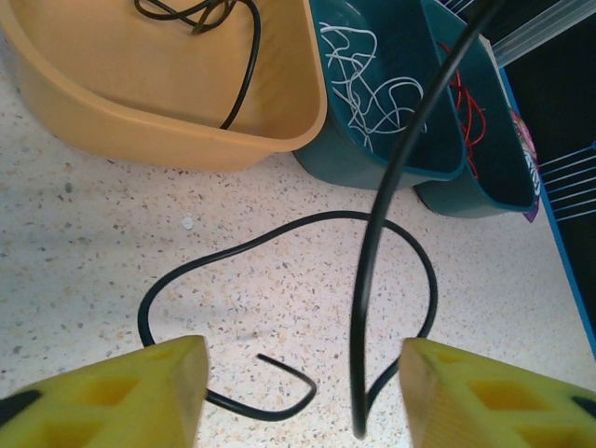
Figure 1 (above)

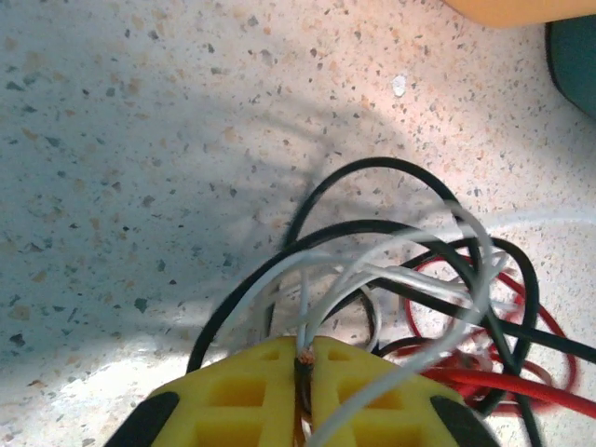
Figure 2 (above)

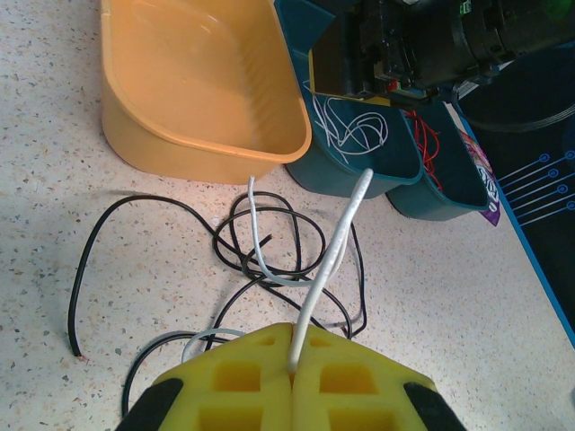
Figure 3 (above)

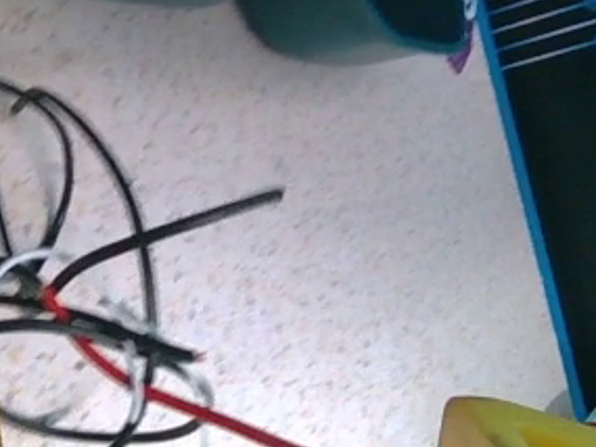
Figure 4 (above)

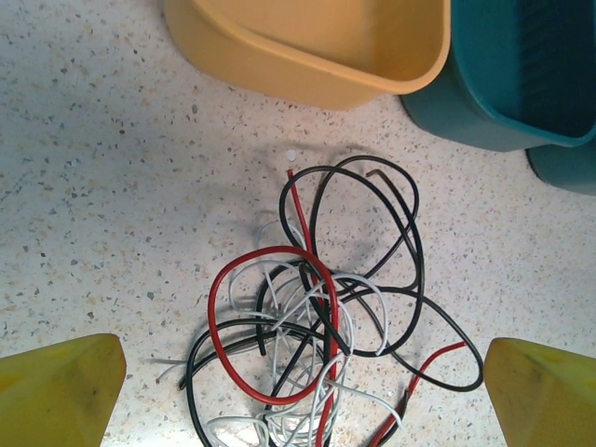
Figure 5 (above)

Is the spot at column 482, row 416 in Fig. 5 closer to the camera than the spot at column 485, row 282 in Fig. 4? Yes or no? yes
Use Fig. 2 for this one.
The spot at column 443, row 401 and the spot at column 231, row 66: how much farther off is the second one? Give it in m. approx. 0.04 meters
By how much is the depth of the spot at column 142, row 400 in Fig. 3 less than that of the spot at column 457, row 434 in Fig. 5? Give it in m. 0.21 meters
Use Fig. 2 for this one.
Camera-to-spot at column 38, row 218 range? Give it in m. approx. 0.08 meters
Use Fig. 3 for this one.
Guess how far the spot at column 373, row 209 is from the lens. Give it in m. approx. 0.42 meters
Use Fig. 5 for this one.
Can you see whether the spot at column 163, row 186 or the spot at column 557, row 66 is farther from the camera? the spot at column 557, row 66
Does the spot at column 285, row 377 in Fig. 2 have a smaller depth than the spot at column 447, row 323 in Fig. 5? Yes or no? yes
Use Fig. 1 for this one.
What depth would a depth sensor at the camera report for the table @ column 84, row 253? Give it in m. approx. 0.18 meters
